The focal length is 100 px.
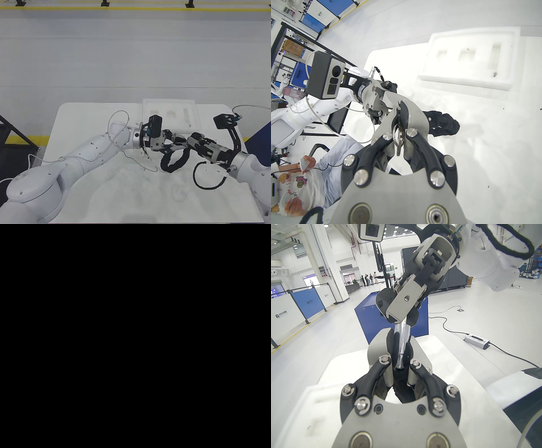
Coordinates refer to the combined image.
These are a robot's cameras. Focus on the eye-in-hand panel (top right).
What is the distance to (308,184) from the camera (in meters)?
0.588

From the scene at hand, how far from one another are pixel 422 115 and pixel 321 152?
2.751m

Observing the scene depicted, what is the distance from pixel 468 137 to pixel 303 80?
7.475 feet

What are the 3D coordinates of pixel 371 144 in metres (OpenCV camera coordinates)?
(-0.025, 0.030, 0.081)

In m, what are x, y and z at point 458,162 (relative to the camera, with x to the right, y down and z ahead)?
(0.180, 0.178, 0.312)

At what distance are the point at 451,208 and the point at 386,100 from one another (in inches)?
5.36

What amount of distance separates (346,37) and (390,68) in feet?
9.855

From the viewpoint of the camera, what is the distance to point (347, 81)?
0.717 feet

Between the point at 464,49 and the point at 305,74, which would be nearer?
the point at 464,49

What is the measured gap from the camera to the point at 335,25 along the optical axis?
11.516ft

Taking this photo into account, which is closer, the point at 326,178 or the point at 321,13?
the point at 326,178

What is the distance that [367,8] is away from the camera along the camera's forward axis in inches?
94.34

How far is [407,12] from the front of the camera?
4.984ft

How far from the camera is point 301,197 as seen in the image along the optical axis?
0.520 metres

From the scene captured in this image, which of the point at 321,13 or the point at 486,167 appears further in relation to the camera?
the point at 321,13

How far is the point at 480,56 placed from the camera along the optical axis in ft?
1.045

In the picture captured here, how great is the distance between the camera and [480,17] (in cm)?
92.7
